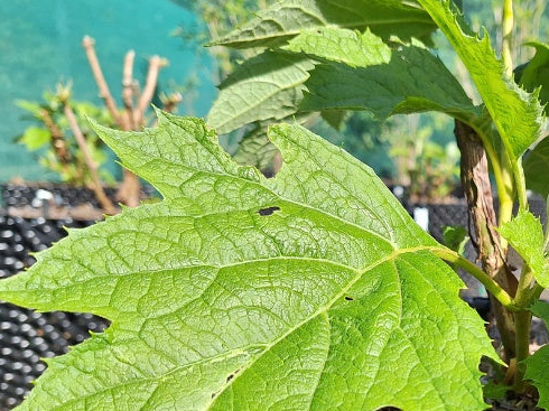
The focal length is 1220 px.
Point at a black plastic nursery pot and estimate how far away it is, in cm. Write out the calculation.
Location: (17, 323)
Endpoints: (21, 190), (24, 397)
Span in the image = √((24 − 21)² + (397 − 190)²) = 207 px
Actual span ≈ 26.1 cm
Distance = focal length × actual span ÷ span in the image = 1220 × 26.1 ÷ 207 = 153.8 cm
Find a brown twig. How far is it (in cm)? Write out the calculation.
Location: (485, 229)
Endpoints: (463, 123), (512, 356)
Span in the image = √((512 − 463)² + (356 − 123)²) = 238 px
Actual span ≈ 13.0 cm
Distance = focal length × actual span ÷ span in the image = 1220 × 13.0 ÷ 238 = 66.6 cm
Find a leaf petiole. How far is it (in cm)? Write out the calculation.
Location: (476, 274)
Endpoints: (437, 246), (515, 306)
Span in the image = √((515 − 437)² + (306 − 246)²) = 98 px
Actual span ≈ 4.7 cm
Distance = focal length × actual span ÷ span in the image = 1220 × 4.7 ÷ 98 = 58.5 cm
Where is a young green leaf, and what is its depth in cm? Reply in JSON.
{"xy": [240, 344], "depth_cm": 51.7}
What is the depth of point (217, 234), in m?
0.540
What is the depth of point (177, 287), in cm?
52.7
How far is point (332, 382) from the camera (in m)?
0.497
